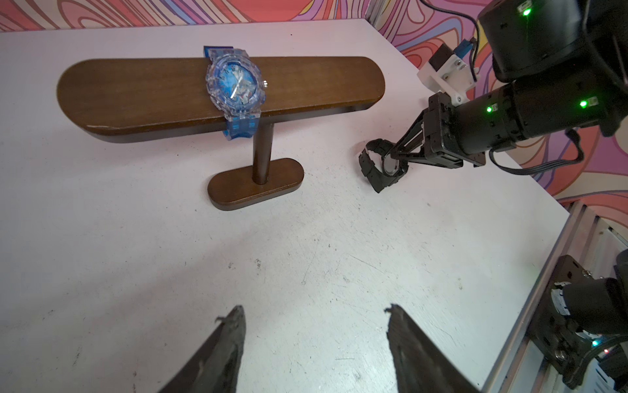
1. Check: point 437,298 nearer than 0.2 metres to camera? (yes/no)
No
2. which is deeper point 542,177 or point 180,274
point 542,177
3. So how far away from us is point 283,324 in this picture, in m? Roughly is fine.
0.23
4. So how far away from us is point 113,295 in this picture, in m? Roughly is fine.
0.21
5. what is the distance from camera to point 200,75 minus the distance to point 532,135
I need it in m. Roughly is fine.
-0.05
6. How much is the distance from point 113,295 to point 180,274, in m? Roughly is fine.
0.06
